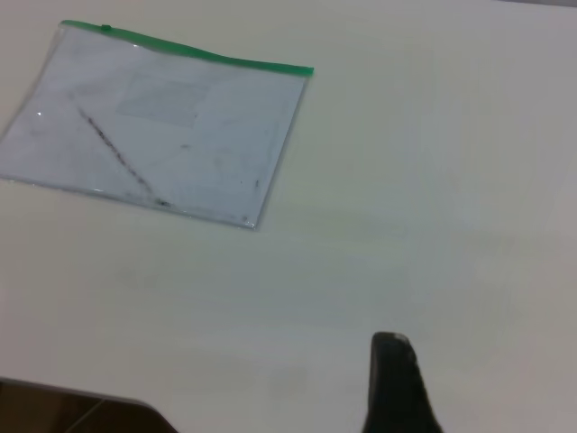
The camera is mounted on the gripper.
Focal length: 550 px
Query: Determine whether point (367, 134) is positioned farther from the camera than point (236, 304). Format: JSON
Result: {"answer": true}
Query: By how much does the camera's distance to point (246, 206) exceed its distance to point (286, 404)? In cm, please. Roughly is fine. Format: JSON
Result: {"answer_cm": 9}
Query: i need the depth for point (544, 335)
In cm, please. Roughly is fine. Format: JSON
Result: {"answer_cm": 47}
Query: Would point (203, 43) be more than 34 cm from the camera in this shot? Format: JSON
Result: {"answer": true}
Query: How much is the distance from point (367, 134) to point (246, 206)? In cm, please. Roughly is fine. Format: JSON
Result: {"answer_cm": 15}
